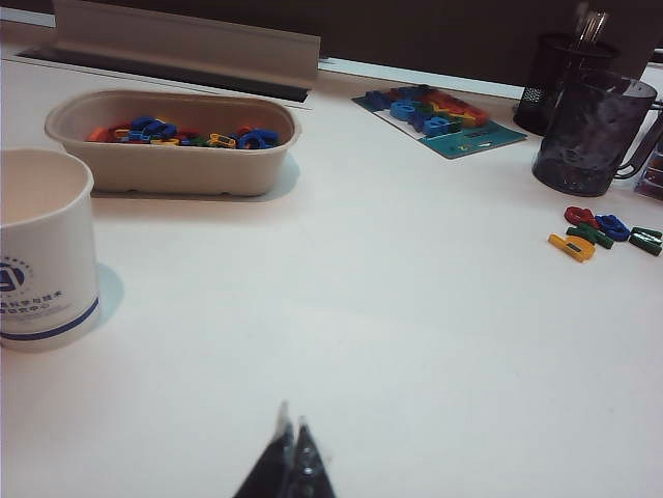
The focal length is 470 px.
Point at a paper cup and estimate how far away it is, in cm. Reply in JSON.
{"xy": [49, 284], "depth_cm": 22.1}
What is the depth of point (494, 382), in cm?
26.3
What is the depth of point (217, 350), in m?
0.259
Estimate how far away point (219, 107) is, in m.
0.428
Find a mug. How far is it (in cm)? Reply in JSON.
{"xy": [602, 108], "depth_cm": 40.5}
